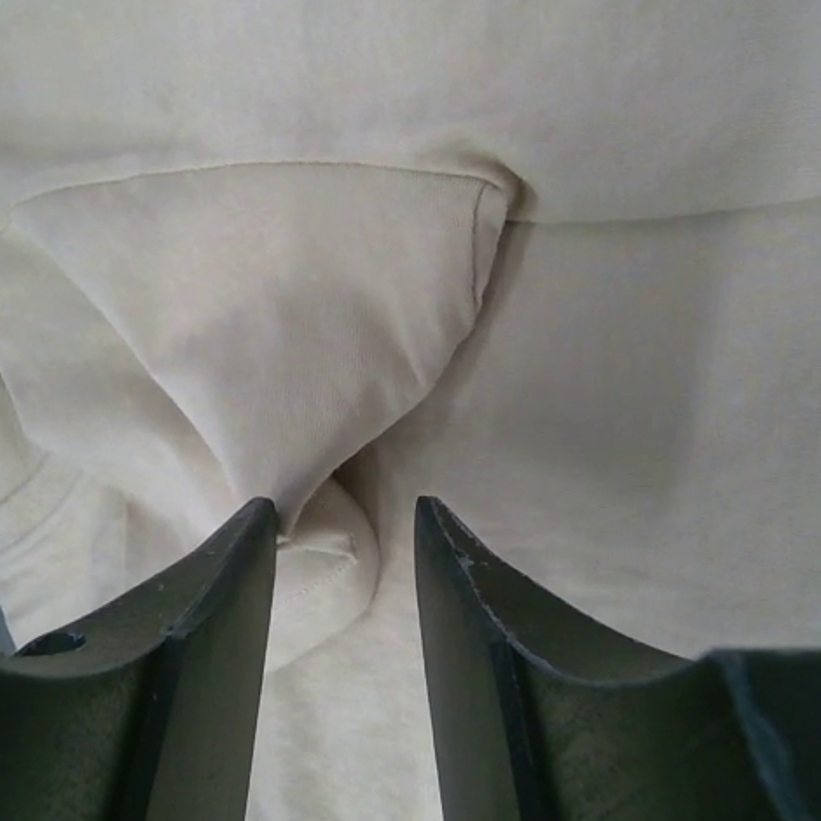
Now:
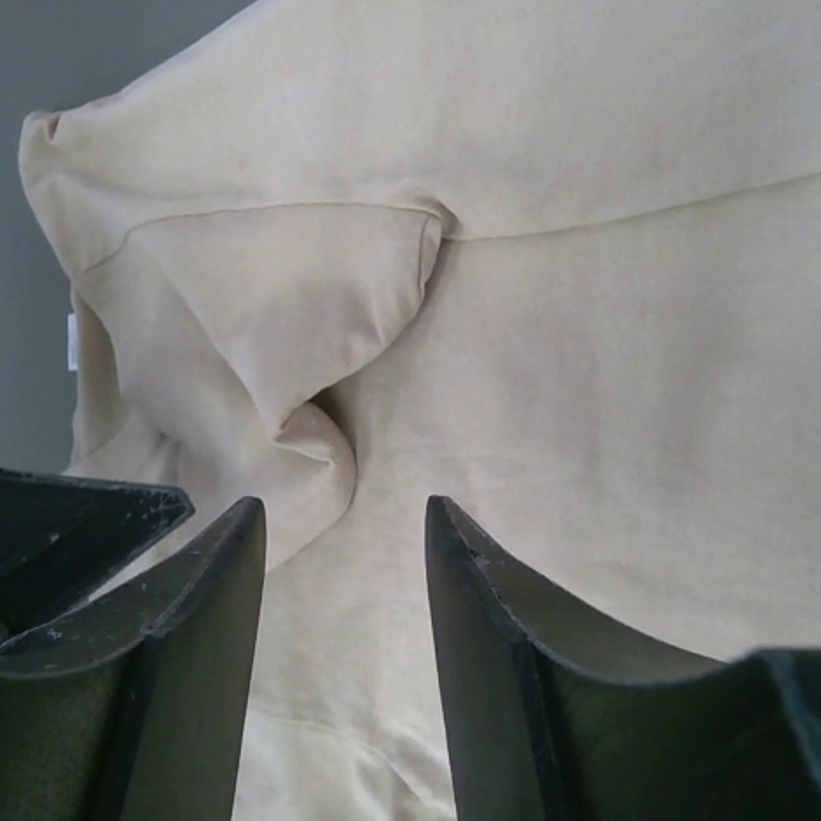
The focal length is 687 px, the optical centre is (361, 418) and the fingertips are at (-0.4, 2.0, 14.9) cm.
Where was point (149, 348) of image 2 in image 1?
[58, 379]
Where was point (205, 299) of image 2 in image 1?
[130, 311]
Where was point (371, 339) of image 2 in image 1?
[402, 380]
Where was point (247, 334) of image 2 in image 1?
[199, 364]
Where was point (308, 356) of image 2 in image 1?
[300, 401]
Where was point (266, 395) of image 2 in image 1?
[241, 459]
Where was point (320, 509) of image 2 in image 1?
[331, 610]
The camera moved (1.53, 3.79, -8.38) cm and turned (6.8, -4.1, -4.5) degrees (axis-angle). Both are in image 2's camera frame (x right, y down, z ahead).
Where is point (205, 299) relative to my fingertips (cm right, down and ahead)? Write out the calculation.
In image 1: (130, 311)
Lens distortion: small
Corrected for the turn = (130, 311) rotated by (-6.8, 4.1, 4.5) degrees = (192, 379)
Parallax in y = 379 - 299 = 80 px
Pixels from centre = 379 - 418 = -39 px
Depth = (focal length * move down - pixels from centre * move ahead) / parallax = (687 * 3.79 - (-39) * (-8.38)) / 80 = (2603.73 - 326.82) / 80 = 2276.91 / 80 = 28.5 cm
Right of the camera = (x - centre x) * depth / focal length = (205 - 361) * 28.5 / 687 = -6.5 cm
Down from the camera = (y - centre y) * depth / focal length = (299 - 418) * 28.5 / 687 = -4.9 cm
From the fingertips = (right, down, depth) - fingertips = (-6.5, -4.9, 28.5) - (-0.4, 2.0, 14.9) = (-6.1, -6.9, 13.6) cm
Would the fingertips close on that exact spot? no
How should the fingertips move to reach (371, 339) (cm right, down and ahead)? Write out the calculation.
In image 1: (402, 380)
Lens distortion: small
Corrected for the turn = (402, 380) rotated by (-6.8, 4.1, 4.5) degrees = (451, 467)
Parallax in y = 467 - 339 = 128 px
Pixels from centre = 467 - 418 = 49 px
Depth = (focal length * move down - pixels from centre * move ahead) / parallax = (687 * 3.79 - 49 * (-8.38)) / 128 = (2603.73 - (-410.62)) / 128 = 3014.35 / 128 = 23.5 cm
Right of the camera = (x - centre x) * depth / focal length = (371 - 361) * 23.5 / 687 = 0.3 cm
Down from the camera = (y - centre y) * depth / focal length = (339 - 418) * 23.5 / 687 = -2.7 cm
From the fingertips = (right, down, depth) - fingertips = (0.3, -2.7, 23.5) - (-0.4, 2.0, 14.9) = (0.7, -4.7, 8.6) cm
Would the fingertips close on that exact spot? no
